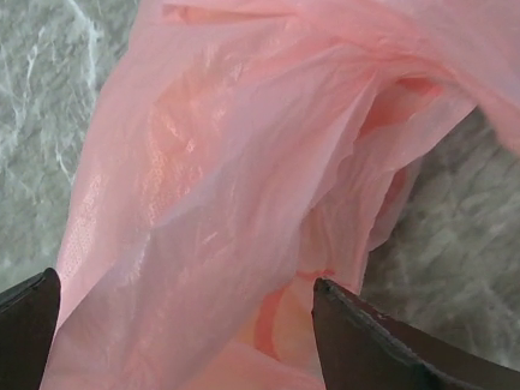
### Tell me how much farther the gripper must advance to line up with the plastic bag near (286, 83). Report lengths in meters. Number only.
0.057

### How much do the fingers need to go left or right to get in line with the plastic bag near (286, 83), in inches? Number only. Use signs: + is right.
1.3

